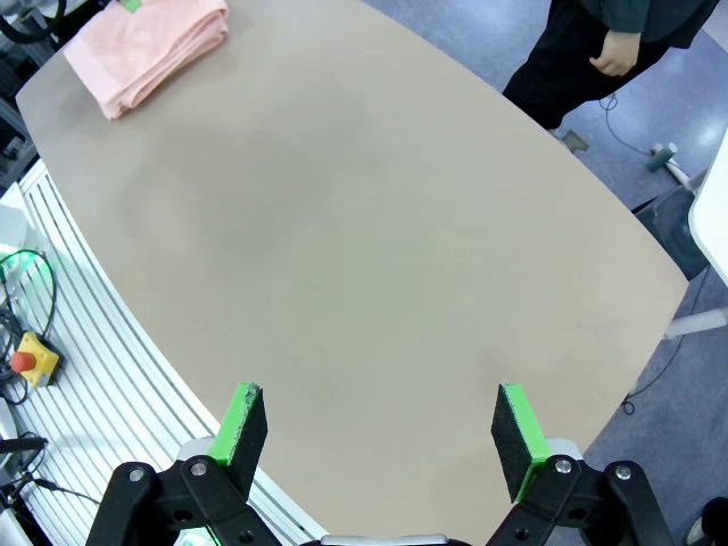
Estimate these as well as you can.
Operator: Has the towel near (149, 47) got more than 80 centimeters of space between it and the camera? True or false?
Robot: False
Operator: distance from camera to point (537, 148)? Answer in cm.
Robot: 54.3
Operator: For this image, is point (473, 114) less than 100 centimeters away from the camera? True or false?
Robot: True
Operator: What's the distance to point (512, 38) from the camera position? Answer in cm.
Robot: 167.2
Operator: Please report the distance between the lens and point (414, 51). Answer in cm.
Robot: 58.4
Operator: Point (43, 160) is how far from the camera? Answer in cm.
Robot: 55.3
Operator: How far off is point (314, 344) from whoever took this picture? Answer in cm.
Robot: 48.4
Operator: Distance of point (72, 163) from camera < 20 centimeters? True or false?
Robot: False
